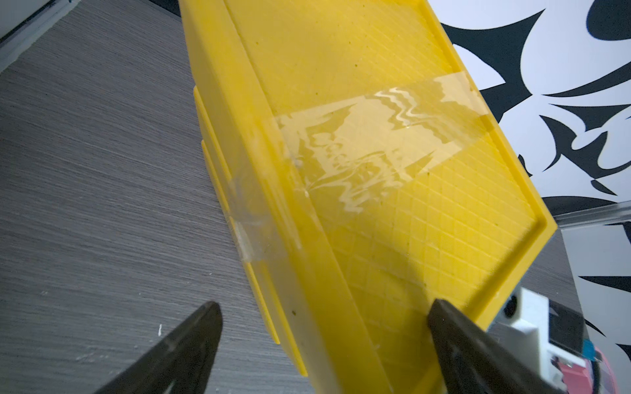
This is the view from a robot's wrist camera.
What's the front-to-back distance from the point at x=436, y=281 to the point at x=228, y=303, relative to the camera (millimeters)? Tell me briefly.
155 mm behind.

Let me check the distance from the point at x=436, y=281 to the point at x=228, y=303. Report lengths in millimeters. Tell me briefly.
roughly 237 mm

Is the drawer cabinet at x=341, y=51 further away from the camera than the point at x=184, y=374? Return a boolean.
true

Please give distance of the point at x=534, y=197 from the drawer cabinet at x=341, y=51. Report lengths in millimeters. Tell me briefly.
About 156 mm.

